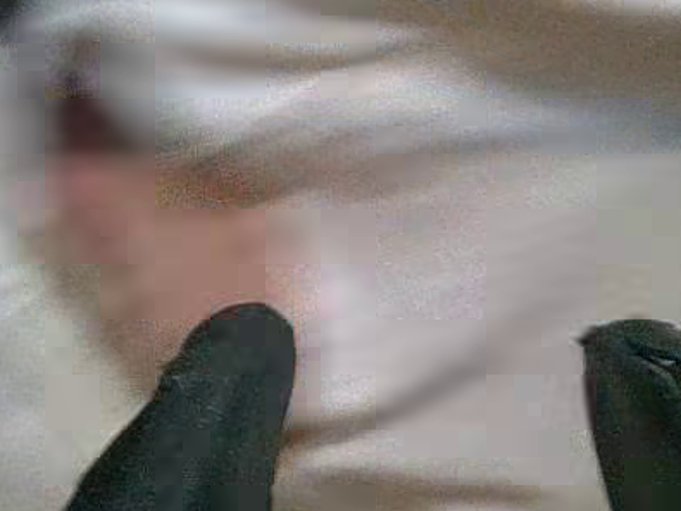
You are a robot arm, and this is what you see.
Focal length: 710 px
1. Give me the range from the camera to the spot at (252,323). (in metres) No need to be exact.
0.09
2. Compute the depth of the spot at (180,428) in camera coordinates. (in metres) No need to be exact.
0.07
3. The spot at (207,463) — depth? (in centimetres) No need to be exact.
6
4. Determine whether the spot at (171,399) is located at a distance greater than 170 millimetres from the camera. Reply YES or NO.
NO
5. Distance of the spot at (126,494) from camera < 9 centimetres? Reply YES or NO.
YES
